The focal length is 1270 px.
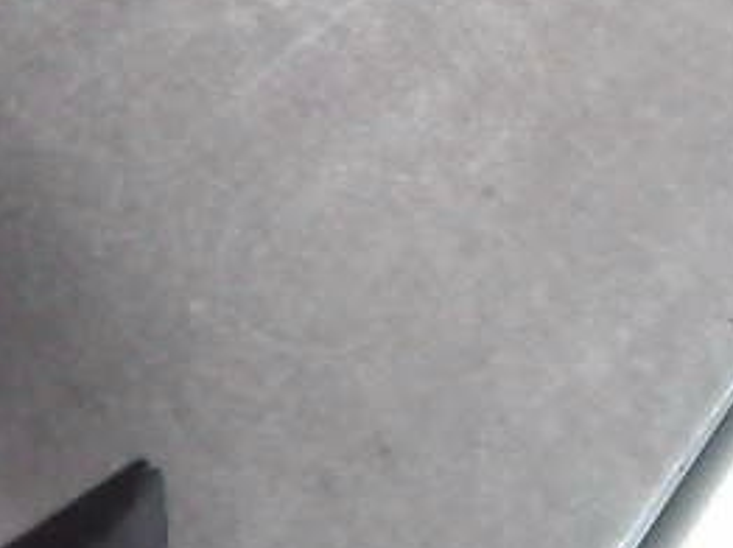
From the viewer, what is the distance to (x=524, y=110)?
1.104 ft

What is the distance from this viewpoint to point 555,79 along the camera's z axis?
34.3 cm

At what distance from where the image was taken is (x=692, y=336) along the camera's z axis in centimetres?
33.7

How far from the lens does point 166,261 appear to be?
0.290 metres

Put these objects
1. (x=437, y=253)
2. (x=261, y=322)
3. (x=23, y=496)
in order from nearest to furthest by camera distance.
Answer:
1. (x=23, y=496)
2. (x=261, y=322)
3. (x=437, y=253)

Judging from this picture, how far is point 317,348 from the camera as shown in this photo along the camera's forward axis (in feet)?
0.978

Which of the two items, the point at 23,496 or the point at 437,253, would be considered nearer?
the point at 23,496

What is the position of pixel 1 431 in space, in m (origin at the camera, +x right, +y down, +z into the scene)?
(-0.073, 0.031, 0.268)

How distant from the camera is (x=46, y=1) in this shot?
296 millimetres

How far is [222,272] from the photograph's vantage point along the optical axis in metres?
0.294

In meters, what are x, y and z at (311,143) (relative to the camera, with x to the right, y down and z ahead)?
(-0.013, -0.032, 0.311)

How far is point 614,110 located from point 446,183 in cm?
6.0

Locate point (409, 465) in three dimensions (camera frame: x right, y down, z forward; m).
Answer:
(0.010, 0.044, 0.298)

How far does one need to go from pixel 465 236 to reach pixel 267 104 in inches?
2.33

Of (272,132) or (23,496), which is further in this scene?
(272,132)

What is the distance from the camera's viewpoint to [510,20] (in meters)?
0.343

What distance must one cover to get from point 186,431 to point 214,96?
7.9cm

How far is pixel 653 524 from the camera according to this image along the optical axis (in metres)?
0.324

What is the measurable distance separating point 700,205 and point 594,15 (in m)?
0.062

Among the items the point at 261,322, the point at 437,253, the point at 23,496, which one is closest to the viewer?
the point at 23,496

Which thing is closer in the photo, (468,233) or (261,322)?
(261,322)

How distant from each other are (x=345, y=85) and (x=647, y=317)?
101 mm

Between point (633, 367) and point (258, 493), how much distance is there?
10.5 cm
